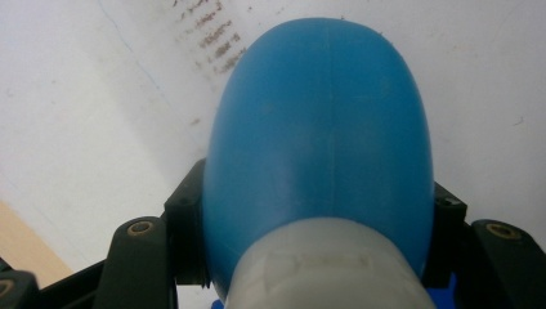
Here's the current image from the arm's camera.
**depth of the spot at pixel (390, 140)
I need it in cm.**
~6.9 centimetres

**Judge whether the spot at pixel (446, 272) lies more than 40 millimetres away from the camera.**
Yes

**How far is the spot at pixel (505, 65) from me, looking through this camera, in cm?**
~20.3 centimetres

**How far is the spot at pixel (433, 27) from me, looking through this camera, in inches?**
~7.7 inches

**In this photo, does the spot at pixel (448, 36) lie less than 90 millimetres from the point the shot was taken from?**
No

